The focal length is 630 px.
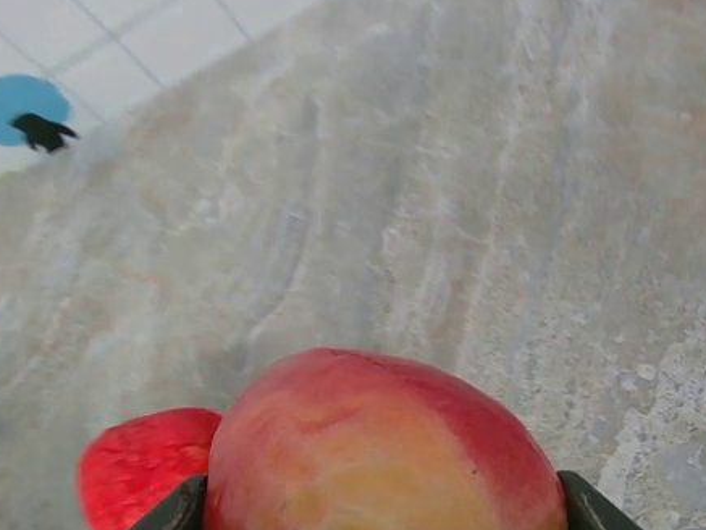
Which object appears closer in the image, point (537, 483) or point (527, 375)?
point (537, 483)

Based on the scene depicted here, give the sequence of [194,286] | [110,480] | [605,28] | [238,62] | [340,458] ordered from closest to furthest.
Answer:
[340,458] < [110,480] < [605,28] < [194,286] < [238,62]

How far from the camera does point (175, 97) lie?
1.426ft

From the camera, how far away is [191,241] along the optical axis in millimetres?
363

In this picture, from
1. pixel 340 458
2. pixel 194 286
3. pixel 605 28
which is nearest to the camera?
pixel 340 458

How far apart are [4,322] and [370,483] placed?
0.417 meters

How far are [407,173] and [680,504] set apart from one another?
18.2cm

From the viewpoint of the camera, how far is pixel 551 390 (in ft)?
0.757

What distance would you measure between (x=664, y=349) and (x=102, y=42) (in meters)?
0.397

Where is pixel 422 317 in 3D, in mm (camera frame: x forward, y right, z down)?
(270, 30, 22)

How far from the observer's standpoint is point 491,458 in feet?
0.262

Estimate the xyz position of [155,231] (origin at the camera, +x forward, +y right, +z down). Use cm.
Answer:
(38.3, -11.8, -2.0)

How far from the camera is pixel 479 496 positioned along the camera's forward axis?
0.075 meters

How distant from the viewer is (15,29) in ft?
1.376

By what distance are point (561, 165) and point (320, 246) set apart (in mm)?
119

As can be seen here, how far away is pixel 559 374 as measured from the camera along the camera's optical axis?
0.761 ft

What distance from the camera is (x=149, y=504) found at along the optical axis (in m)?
0.225

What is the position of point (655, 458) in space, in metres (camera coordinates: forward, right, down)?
(0.205, 0.100, 0.064)

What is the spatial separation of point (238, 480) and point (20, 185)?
47.9cm

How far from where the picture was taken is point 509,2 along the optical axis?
323 millimetres

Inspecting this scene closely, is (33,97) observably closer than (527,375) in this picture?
No

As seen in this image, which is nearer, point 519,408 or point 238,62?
point 519,408

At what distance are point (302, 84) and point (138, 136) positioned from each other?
5.24 inches
